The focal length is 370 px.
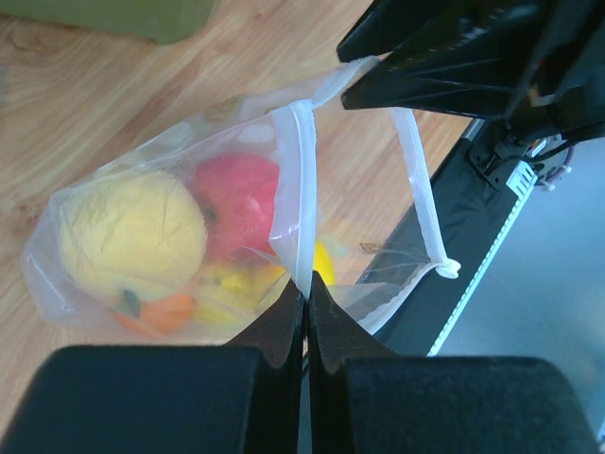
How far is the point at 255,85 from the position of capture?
364 mm

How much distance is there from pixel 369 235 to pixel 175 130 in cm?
22.4

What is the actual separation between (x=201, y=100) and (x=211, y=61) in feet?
0.132

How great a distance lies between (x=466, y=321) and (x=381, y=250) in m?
0.151

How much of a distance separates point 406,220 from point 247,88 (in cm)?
22.6

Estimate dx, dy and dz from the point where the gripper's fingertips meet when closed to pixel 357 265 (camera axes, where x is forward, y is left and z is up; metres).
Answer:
(0.255, -0.055, -0.018)

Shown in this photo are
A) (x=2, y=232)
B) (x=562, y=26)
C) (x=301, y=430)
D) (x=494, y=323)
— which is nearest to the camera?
(x=301, y=430)

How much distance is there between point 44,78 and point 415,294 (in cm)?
41.4

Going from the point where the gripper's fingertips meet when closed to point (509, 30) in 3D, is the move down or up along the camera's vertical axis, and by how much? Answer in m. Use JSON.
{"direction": "up", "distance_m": 0.088}

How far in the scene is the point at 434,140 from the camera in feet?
1.460

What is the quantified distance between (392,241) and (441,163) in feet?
0.400

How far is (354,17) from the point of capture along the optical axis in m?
0.405

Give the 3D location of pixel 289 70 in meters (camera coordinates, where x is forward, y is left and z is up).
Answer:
(0.377, 0.020, 0.163)

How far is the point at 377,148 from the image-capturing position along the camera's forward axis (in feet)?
1.362

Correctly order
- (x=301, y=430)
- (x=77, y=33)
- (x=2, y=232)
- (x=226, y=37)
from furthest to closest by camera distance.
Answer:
(x=226, y=37) > (x=77, y=33) > (x=2, y=232) > (x=301, y=430)

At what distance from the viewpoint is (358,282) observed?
403 millimetres

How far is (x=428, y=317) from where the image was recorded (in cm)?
43.3

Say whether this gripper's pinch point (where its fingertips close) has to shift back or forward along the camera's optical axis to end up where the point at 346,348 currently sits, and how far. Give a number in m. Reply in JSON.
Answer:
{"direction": "back", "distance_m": 0.074}

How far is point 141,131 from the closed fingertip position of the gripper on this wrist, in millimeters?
253

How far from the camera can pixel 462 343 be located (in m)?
0.452

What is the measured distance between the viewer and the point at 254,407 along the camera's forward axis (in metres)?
0.033

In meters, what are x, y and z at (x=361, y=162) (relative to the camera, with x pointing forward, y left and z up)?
(0.407, -0.058, 0.074)

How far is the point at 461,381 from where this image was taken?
31mm

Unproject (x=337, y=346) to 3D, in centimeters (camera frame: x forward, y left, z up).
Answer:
(7.6, -0.6, -2.4)

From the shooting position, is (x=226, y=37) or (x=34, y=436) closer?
(x=34, y=436)

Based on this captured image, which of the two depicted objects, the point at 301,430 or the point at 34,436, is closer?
the point at 34,436

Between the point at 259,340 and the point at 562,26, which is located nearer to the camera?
the point at 259,340
